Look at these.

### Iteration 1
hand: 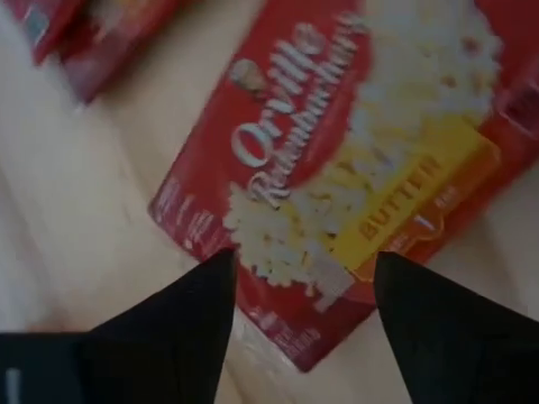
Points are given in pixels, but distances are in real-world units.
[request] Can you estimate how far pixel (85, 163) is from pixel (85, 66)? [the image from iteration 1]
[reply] 0.060 meters

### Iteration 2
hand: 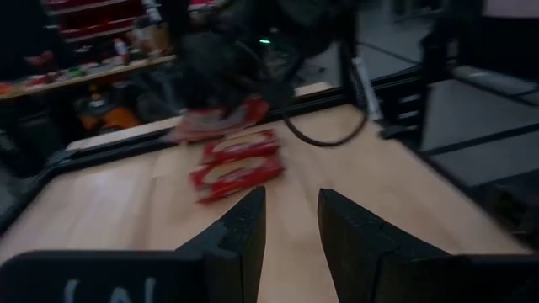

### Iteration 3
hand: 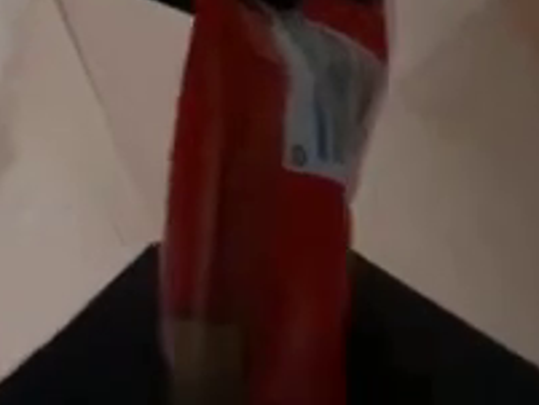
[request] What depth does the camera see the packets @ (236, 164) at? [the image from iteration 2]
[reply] 0.510 meters
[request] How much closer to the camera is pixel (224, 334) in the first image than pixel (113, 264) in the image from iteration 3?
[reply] 0.202 meters
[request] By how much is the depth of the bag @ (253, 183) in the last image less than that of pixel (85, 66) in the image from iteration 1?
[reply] 0.082 meters
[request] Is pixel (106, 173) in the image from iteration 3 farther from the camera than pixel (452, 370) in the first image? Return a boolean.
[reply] true
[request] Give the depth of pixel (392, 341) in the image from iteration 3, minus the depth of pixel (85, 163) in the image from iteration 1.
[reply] -0.125 meters
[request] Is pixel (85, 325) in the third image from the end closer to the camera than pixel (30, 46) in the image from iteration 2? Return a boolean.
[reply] true
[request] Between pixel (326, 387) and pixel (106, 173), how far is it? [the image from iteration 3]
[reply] 0.228 meters
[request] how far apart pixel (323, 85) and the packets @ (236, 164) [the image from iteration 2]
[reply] 0.403 meters
